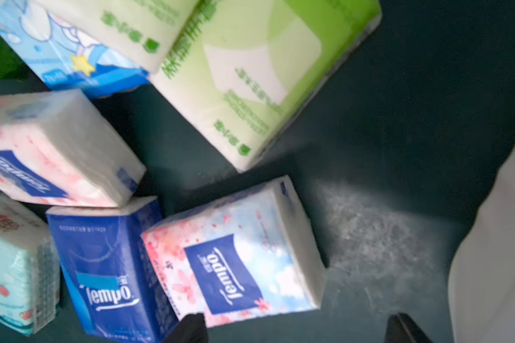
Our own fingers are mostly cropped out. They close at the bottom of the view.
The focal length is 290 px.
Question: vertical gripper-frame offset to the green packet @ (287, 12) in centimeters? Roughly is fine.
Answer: 9 centimeters up

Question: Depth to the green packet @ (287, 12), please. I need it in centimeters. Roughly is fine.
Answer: Roughly 9 centimeters

